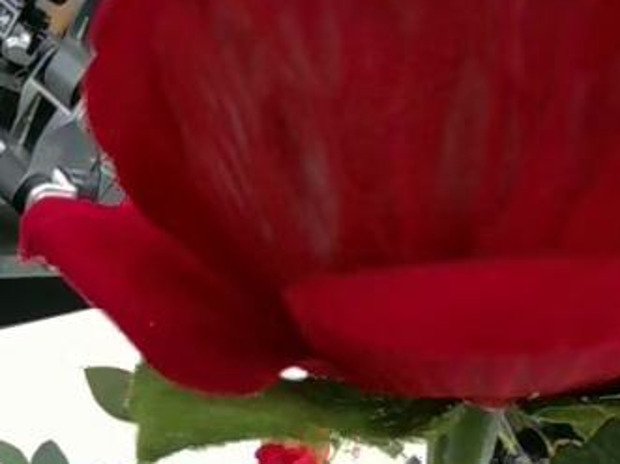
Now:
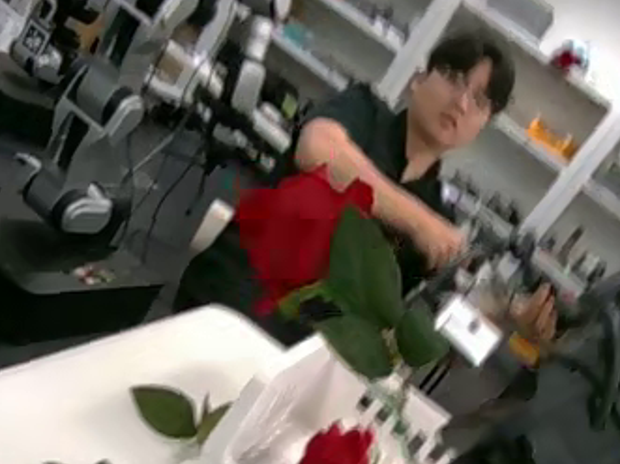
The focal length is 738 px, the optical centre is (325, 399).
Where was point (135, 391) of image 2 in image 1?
[88, 373]
